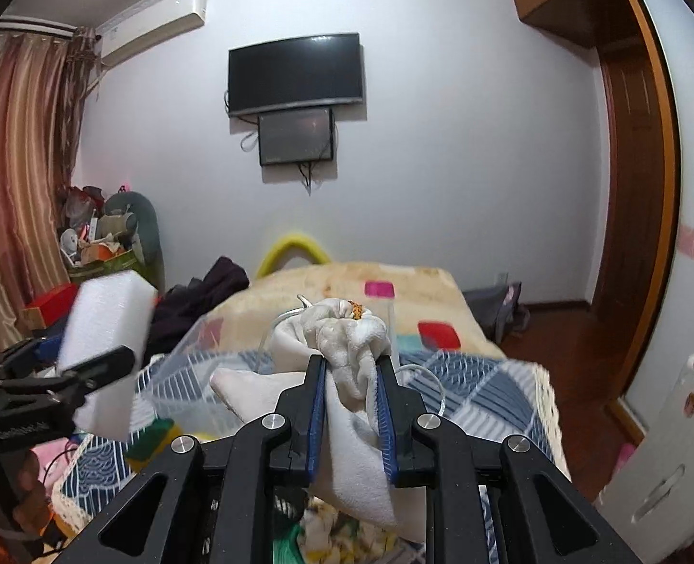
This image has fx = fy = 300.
<question>Find the bunched cream cloth pouch. Give the pixel, then the depth in m.</question>
<answer>(345, 355), 0.13 m</answer>
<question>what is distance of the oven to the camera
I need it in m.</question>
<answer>I'd need a view that shows the oven, and this one doesn't.</answer>
<question>What is the depth value of the spot at pixel (320, 229)? I need it in m.</question>
<answer>1.62 m, roughly.</answer>
